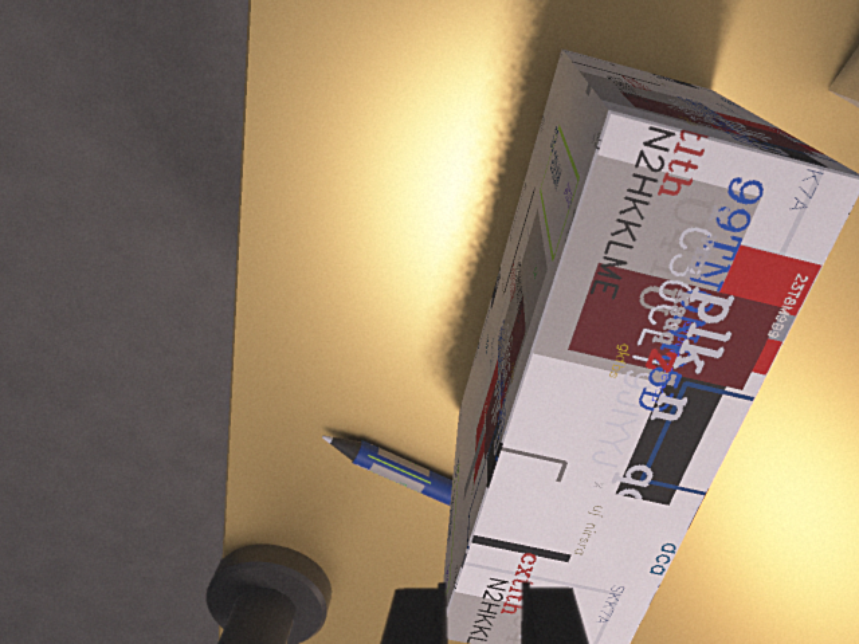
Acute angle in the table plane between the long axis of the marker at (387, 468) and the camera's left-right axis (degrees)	27°
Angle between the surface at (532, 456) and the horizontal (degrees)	0°
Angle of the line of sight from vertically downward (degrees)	27°
